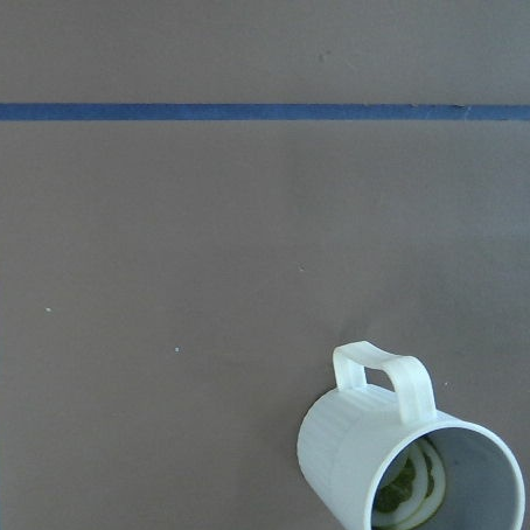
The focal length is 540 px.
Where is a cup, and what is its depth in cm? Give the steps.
Location: (358, 426)
Edges: (347, 529), (455, 417)
Span in pixels = sqrt((455 - 347)^2 + (529 - 417)^2) = 156 px
Real span ≈ 7.3 cm
Distance = focal length * real span / span in pixels = 540 * 7.3 / 156 = 25.3 cm
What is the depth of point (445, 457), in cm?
30.3
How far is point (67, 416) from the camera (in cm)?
31.2
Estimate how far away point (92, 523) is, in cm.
31.7
